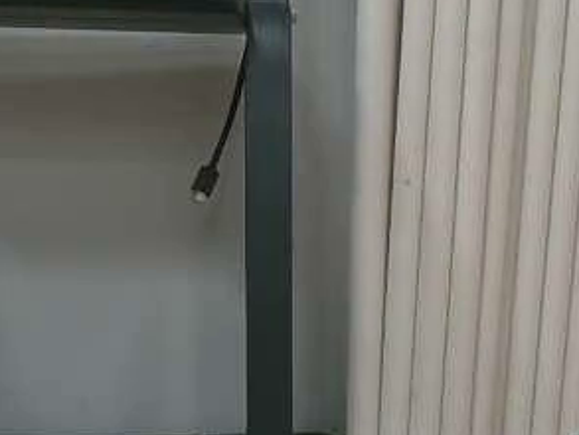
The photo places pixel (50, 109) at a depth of 90.3 centimeters.
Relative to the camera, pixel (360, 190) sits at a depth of 78.1 centimeters.
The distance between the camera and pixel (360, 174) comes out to 77.9 centimeters.
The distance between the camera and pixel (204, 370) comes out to 96.2 centimeters.
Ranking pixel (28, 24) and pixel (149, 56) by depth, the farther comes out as pixel (149, 56).
